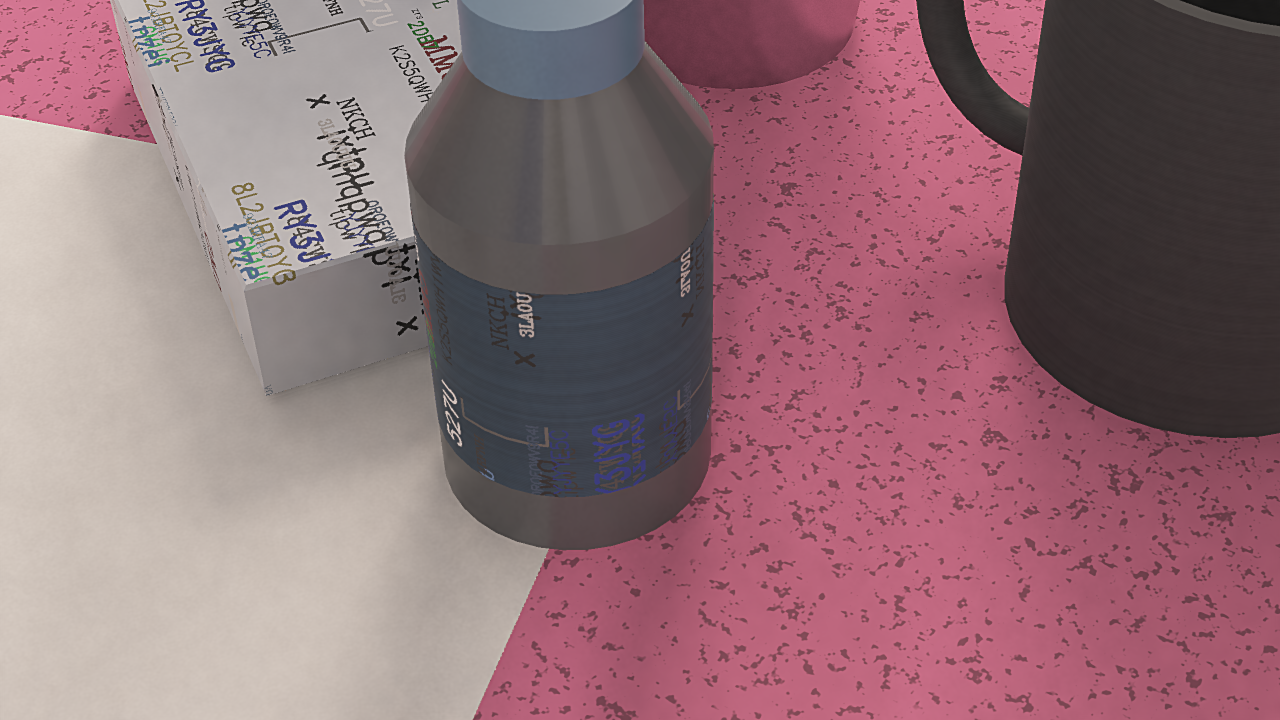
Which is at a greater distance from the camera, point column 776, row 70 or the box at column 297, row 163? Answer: Point column 776, row 70
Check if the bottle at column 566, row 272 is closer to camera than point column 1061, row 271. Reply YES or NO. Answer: YES
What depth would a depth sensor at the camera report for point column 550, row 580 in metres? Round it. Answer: About 0.36 m
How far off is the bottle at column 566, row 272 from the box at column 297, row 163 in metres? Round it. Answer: About 0.11 m
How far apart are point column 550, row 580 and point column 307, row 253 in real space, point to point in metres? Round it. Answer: About 0.08 m
